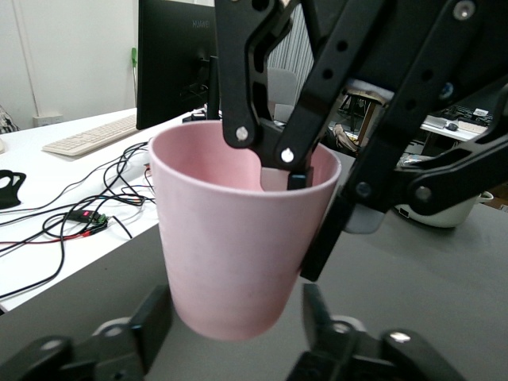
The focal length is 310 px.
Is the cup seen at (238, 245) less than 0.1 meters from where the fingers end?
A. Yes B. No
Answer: A
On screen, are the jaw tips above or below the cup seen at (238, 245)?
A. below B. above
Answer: A
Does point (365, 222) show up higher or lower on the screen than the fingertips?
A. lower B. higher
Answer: B
